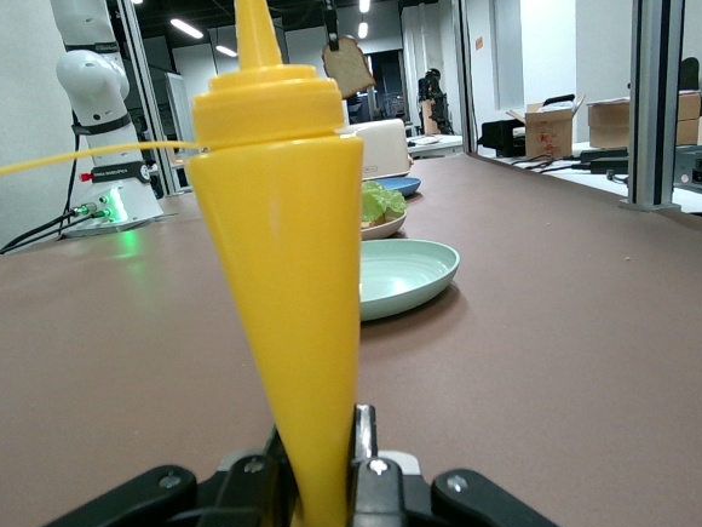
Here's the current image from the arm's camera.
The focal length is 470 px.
**Question:** Does the bottle near (287, 286) appear closer to the camera than the point at (16, 28) in this picture? (Y/N)
**Answer:** Y.

**Question:** For this image, determine the depth of the point at (369, 142). Measure in cm.
**Answer:** Approximately 125.6cm.

**Question:** Estimate the real-world distance between the bottle near (287, 286) and the point at (16, 28). Measure in cm.
**Answer:** Approximately 172.3cm.

**Question:** distance camera the point at (190, 281)
Measure in cm.
**Answer:** Approximately 59.3cm.

